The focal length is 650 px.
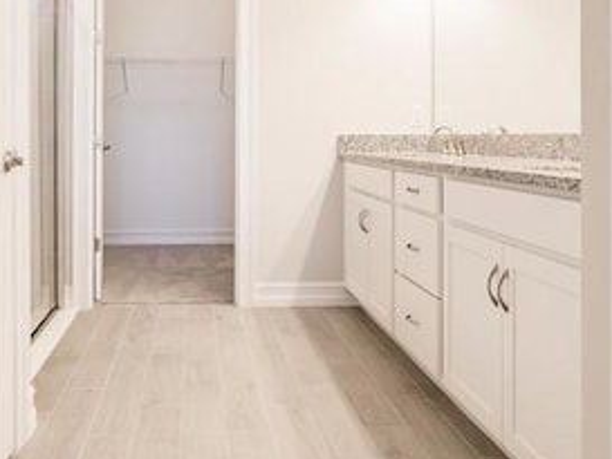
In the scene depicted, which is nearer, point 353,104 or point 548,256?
point 548,256

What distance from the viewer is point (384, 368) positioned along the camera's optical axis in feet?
8.83

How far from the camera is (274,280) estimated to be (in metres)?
3.54

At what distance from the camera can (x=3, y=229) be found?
5.55 feet

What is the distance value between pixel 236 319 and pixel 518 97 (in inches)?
65.5

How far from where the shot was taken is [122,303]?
3.52m

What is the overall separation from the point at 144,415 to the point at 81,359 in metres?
0.64

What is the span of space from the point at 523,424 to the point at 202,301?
7.26ft

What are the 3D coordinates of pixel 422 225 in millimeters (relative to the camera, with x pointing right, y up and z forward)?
(391, 27, 2339)

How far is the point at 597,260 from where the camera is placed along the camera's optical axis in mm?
1219

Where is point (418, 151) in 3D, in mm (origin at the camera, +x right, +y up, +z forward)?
(577, 429, 3517)

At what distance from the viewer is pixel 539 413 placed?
1.62 metres

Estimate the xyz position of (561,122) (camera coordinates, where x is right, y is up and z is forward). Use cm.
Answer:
(89, 39, 239)

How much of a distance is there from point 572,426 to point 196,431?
1.06 m

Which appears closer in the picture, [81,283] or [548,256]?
[548,256]

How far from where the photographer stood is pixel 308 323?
3.27 meters

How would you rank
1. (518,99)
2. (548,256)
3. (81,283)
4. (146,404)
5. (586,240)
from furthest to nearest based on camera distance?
(81,283) > (518,99) > (146,404) > (548,256) > (586,240)

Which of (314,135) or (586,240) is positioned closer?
(586,240)

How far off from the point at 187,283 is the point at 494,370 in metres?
2.53

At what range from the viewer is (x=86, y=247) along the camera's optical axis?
331 cm

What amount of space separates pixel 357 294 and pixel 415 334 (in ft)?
2.66

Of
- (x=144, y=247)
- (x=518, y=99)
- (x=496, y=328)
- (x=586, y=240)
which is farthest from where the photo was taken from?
(x=144, y=247)

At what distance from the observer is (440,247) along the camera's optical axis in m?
2.18
